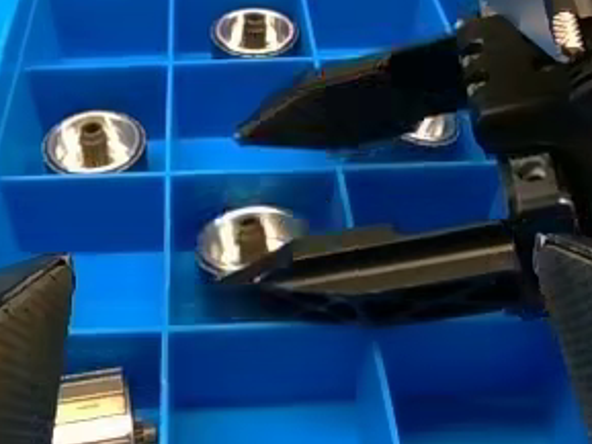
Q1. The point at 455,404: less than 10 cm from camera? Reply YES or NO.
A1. NO

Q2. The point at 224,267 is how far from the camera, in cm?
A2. 22.5 cm

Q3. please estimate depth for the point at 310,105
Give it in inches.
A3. 9.4 in

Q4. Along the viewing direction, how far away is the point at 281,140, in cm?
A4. 24.8 cm

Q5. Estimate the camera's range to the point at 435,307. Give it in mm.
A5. 195 mm

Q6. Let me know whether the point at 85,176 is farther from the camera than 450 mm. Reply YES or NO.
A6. NO

